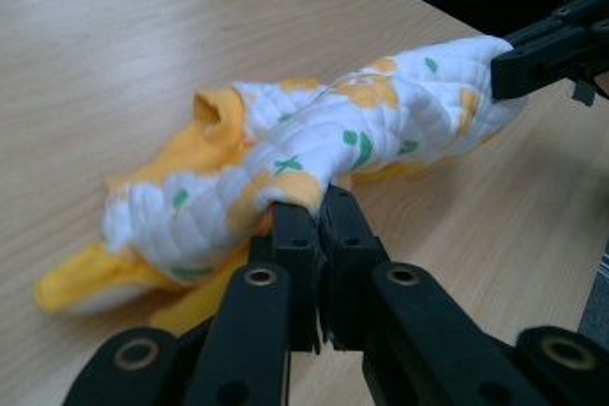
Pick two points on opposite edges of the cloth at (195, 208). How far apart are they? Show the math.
Actual span ≈ 23.3 cm
Edge pixels: (41, 306), (465, 38)
Span in the image = √((465 - 41)² + (306 - 38)²) = 502 px
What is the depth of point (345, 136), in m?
0.130
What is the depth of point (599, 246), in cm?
27.3
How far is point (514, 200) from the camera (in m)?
0.288
